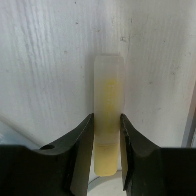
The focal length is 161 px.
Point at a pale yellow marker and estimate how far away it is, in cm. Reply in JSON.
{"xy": [108, 93], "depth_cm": 13.3}
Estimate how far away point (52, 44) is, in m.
0.12
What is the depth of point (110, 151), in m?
0.15
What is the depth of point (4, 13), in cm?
11.3
